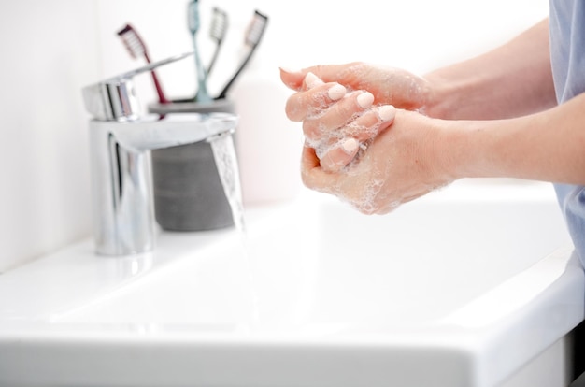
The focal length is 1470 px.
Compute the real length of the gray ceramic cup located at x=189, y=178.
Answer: Around 104 mm
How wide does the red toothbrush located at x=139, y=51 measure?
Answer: Around 13 mm
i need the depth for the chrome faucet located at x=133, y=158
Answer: Around 1112 mm
